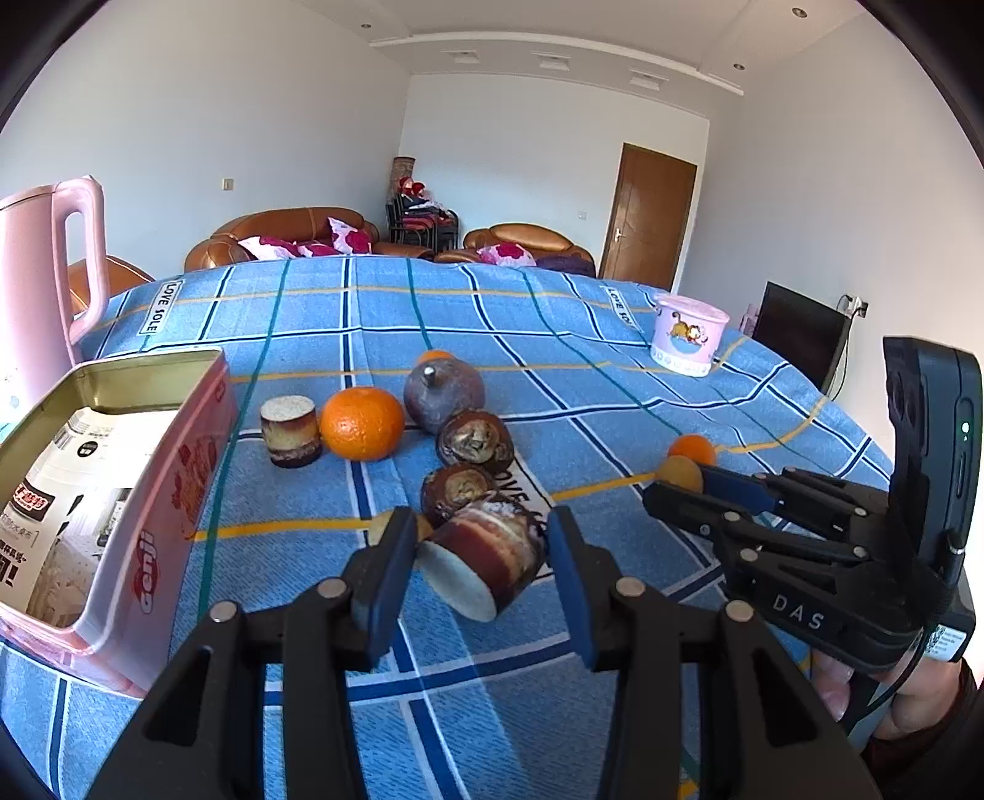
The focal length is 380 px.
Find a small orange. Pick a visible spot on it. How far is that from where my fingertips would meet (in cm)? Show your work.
Where the fingertips would meet: at (480, 519), depth ≈ 13.1 cm
Small orange: at (360, 426), depth ≈ 18.3 cm
Ahead = object depth - fingertip depth = 18.3 - 13.1 = 5.2 cm
Right of the fingertips ≈ -6.0 cm
Down from the fingertips ≈ -3.2 cm
Straight-line distance = √(ahead² + right² + down²) = √(5.2² + (-6.0)² + (-3.2)²) = 8.6 cm
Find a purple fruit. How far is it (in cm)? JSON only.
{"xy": [442, 387], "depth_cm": 21.0}
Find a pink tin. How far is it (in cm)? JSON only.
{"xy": [688, 326], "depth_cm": 38.4}
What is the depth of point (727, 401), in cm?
36.0
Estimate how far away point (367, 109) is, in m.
2.774
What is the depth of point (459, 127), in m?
3.363
